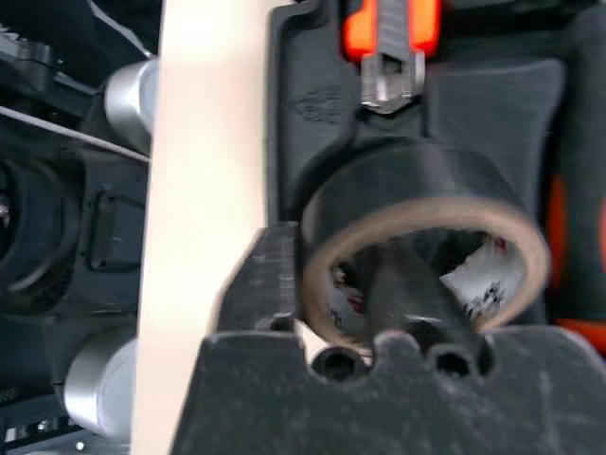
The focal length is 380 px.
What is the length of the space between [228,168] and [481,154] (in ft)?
0.344

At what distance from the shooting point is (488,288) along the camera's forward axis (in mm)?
94

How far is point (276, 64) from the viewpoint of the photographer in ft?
0.379

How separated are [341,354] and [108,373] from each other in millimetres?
290

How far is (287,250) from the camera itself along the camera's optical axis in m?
0.080

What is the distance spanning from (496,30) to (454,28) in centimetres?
1.3

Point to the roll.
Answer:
(407, 185)

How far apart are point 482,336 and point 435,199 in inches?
1.14

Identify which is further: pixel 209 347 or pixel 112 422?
pixel 112 422

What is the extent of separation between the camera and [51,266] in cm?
26.7

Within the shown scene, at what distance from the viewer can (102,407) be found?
284mm

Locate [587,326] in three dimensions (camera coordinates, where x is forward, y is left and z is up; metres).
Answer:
(0.095, -0.075, -0.026)

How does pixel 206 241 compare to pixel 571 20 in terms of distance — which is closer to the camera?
pixel 571 20

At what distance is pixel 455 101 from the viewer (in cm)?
10.8

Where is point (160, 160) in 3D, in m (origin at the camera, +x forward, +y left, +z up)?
(0.181, 0.066, 0.031)

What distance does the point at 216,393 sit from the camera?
0.158 feet

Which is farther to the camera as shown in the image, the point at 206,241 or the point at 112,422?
the point at 112,422

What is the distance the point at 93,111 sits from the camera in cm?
33.9
